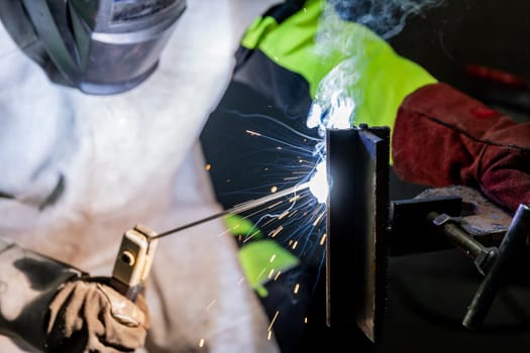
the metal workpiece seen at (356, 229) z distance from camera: 32 in
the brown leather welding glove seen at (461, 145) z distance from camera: 38 in
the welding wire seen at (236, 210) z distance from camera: 40 in
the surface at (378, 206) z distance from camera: 30 in
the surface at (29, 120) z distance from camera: 47 in
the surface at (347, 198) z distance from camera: 32 in
